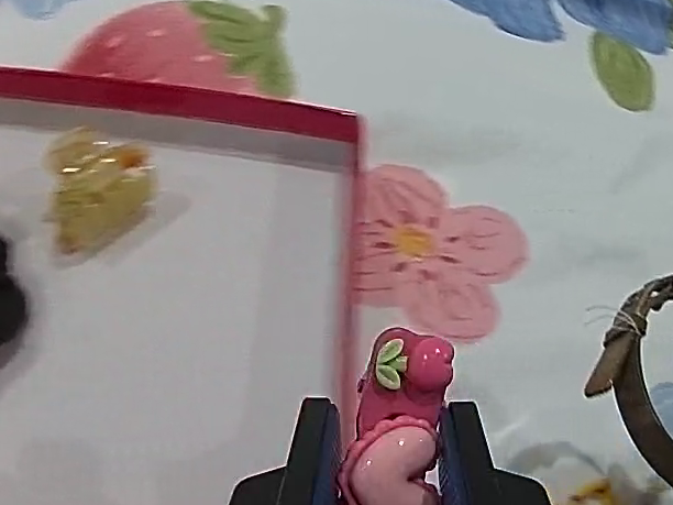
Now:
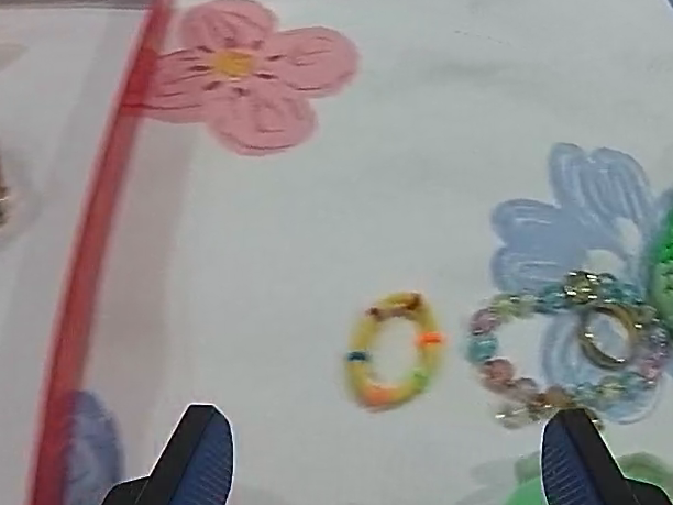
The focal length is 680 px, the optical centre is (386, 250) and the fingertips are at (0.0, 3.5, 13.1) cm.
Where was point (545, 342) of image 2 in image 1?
out of view
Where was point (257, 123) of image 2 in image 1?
[448, 310]
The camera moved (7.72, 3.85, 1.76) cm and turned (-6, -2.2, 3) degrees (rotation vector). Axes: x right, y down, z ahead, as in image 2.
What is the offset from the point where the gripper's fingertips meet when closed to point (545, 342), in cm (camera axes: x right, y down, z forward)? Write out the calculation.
Same point in image 1: out of view, so can't triangulate
Estimated depth ≈ 21.0 cm
Right of the camera = (x - centre x) × depth / focal length = (545 - 386) × 21.0 / 680 = 4.9 cm
Down from the camera = (y - centre y) × depth / focal length = (342 - 250) × 21.0 / 680 = 2.8 cm
Offset = (right, down, depth) - fingertips = (4.9, 2.8, 21.0) - (0.0, 3.5, 13.1) = (4.9, -0.7, 7.9) cm
Would closing now pinch that exact spot? no
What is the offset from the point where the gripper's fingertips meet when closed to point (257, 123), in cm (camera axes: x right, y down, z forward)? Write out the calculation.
Same point in image 1: (448, 310)
Lens distortion: small
Corrected for the turn = (448, 310) rotated by (6, 2.2, -3) degrees = (475, 235)
Shift in x = 475 - 257 = 218 px
Pixels from centre = 475 - 386 = 89 px
Depth = (focal length × move right - pixels from centre × move ahead) / shift = (680 × 7.72 - 89 × 1.76) / 218 = (5249.6 - 156.64) / 218 = 5092.96 / 218 = 23.4 cm
Right of the camera ≈ -4.5 cm
Down from the camera ≈ -4.5 cm
Offset = (right, down, depth) - fingertips = (-4.5, -4.5, 23.4) - (0.0, 3.5, 13.1) = (-4.5, -8.0, 10.3) cm
Would closing now pinch that exact spot? no
